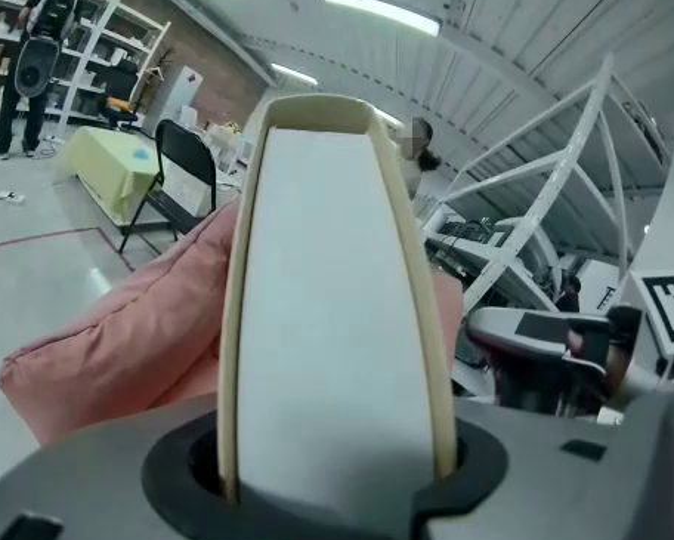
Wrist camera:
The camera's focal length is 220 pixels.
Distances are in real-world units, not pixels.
How far is pixel (x=485, y=324) from pixel (x=501, y=218)? Reply in plain English.
roughly 68.1 inches

which one is more distant pixel (x=485, y=324) or pixel (x=141, y=207)
Reply in plain English.
Looks like pixel (x=141, y=207).

In the actual world, pixel (x=506, y=107) is how far from pixel (x=141, y=281)? Reply in plain English.
About 136.5 inches apart.

Pixel (x=167, y=271) or pixel (x=475, y=110), farther from camera? Reply in plain English.
Pixel (x=475, y=110) is deeper.

Need depth of pixel (x=506, y=107) from the camera. Reply in plain English.
Pixel (x=506, y=107) sits about 77.5 inches away.

Find the distance between pixel (x=141, y=281) and the camera. Reply in plain English.
Roughly 11.0 inches from the viewpoint.

Is pixel (x=501, y=218) less than 30 inches from the camera? Answer yes or no.
no

